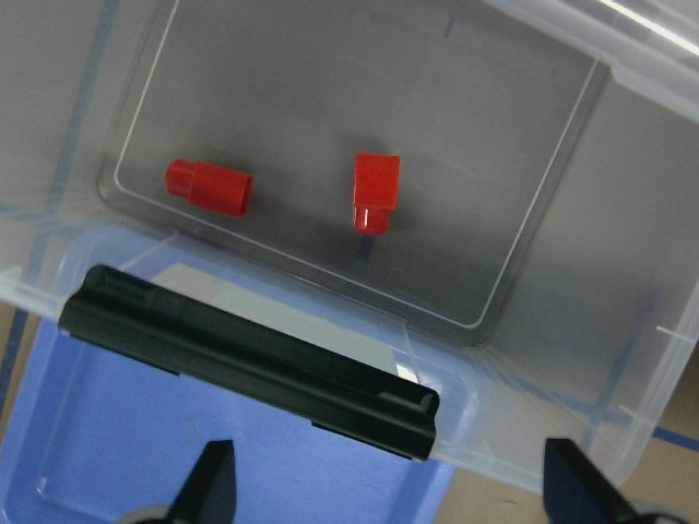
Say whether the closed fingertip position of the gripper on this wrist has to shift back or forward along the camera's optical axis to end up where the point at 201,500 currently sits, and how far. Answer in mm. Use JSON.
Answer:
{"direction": "back", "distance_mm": 47}

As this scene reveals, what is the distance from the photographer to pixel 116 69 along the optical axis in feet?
1.219

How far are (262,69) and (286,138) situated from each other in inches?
2.08

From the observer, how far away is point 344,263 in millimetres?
402

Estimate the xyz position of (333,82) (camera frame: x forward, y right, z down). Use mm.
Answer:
(382, -15, -136)

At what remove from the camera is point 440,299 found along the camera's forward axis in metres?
0.411

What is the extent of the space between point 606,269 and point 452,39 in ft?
0.705

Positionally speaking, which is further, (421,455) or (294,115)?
(294,115)

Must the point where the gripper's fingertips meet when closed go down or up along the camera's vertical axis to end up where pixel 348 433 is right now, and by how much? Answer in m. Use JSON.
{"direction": "down", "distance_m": 0.023}

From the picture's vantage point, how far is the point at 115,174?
1.252 feet

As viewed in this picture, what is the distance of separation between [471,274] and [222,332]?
23.3 centimetres

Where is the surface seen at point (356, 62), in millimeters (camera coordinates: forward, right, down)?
(381, 2, -150)

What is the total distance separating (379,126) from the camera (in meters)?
0.389

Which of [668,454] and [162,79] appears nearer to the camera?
[162,79]

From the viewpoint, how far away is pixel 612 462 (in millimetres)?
251

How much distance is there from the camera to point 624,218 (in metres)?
0.404

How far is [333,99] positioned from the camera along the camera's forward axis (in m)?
0.384

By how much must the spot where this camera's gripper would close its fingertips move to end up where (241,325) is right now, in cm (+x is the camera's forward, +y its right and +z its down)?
(8.0, -6.5, -2.8)

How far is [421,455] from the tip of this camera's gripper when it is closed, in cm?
8.7

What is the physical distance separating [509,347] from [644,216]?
6.00 inches

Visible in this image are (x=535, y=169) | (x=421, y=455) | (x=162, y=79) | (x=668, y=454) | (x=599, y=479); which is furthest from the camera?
(x=668, y=454)

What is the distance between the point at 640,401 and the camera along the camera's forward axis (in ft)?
0.823

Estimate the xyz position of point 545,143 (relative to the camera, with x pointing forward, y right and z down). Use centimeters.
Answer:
(39.8, 15.1, -9.3)

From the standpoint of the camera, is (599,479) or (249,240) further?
(249,240)

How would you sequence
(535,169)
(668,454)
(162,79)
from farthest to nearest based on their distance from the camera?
(668,454) > (535,169) > (162,79)

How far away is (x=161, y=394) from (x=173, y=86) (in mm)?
241

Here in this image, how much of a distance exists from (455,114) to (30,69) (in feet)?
1.047
